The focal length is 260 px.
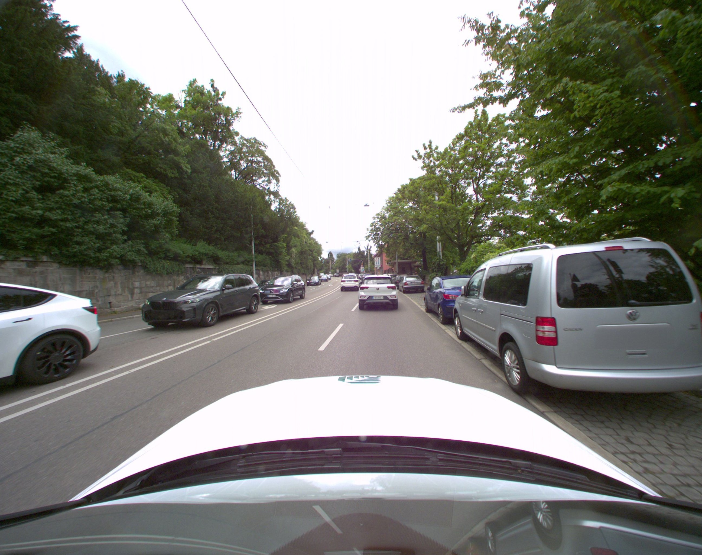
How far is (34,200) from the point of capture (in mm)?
8949

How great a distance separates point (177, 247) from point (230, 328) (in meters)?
11.1

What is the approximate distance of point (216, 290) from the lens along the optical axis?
901cm

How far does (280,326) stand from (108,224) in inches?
370

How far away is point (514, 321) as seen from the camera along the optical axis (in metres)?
3.32

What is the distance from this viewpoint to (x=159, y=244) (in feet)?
46.8

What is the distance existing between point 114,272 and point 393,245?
94.0 ft

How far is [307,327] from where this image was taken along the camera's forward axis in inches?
314

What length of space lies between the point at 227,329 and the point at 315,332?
2.84 meters

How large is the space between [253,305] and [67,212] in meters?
7.42

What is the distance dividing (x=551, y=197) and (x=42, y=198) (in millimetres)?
15668

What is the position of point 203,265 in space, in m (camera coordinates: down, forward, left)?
(-0.72, 18.25, 10.61)

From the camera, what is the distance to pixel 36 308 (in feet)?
13.0

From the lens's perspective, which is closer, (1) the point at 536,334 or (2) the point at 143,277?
(1) the point at 536,334

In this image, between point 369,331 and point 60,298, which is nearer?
point 60,298

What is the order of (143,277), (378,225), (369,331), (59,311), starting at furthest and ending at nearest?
1. (378,225)
2. (143,277)
3. (369,331)
4. (59,311)

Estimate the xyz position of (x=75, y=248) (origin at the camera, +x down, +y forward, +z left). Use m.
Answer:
(-1.06, 10.19, 10.86)

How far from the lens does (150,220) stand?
13279mm

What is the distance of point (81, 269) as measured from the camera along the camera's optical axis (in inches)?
422

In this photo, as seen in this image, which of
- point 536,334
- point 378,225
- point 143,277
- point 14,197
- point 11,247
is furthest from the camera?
point 378,225

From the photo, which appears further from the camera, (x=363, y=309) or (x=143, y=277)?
(x=143, y=277)

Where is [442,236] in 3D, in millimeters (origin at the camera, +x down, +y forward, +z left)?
(-2826, 18894, -6229)

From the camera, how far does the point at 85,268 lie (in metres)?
10.9
